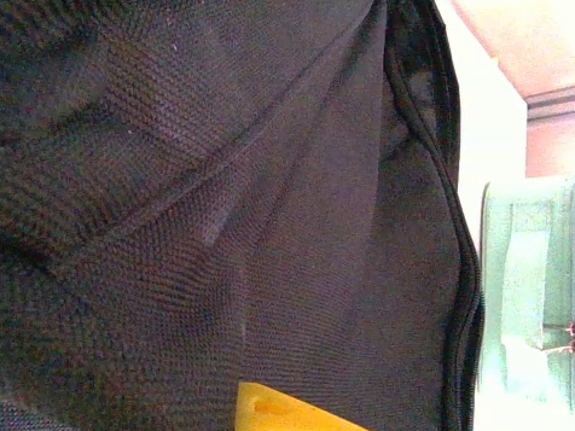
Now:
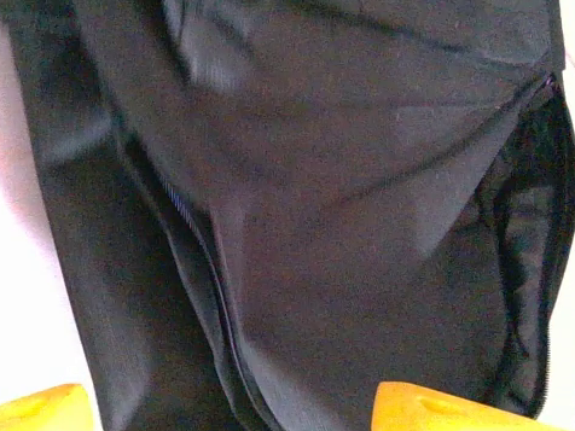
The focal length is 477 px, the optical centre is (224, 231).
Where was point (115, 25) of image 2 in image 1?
out of view
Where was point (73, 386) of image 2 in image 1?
on the gripper
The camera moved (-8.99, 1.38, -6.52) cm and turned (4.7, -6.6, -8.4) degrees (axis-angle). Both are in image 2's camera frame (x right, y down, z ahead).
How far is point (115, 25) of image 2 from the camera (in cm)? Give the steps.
In image 1: out of view, so can't triangulate
Depth by eye ≈ 16.1 cm
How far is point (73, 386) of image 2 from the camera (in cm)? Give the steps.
In image 1: it moves with the camera, so can't triangulate
Depth by eye ≈ 8.8 cm
